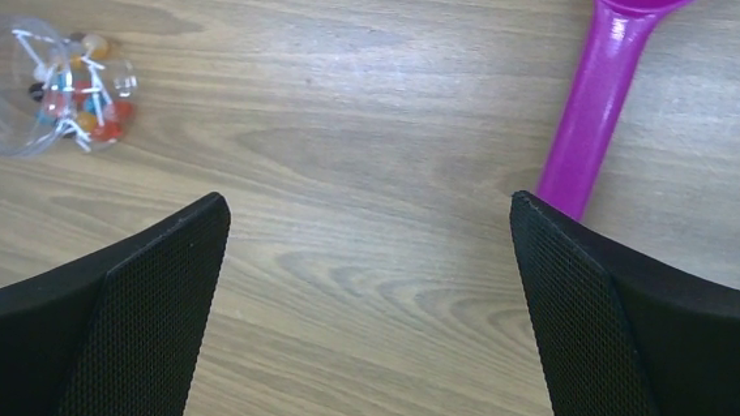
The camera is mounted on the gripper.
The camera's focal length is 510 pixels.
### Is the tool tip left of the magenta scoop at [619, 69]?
Yep

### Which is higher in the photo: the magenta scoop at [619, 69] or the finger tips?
The magenta scoop at [619, 69]

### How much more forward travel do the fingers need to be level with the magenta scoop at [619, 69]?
71 mm

